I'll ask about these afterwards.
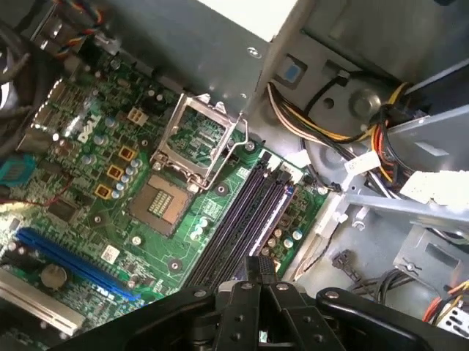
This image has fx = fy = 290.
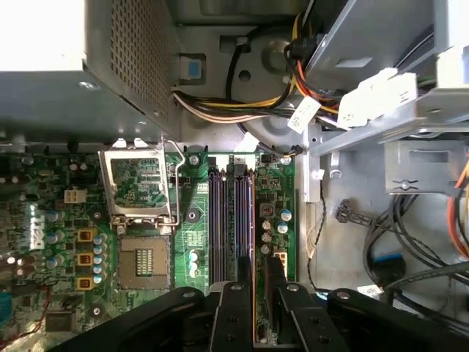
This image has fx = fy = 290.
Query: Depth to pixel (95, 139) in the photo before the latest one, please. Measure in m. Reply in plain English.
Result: Estimated at 0.233 meters.
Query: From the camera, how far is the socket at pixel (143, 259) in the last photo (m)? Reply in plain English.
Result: Estimated at 0.226 meters.
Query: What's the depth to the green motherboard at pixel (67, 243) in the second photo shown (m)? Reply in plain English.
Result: The green motherboard at pixel (67, 243) in the second photo shown sits about 0.227 meters away.
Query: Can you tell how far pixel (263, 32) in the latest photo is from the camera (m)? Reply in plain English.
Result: It's roughly 0.240 meters from the lens.
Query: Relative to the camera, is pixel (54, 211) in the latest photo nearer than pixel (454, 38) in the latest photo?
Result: No.
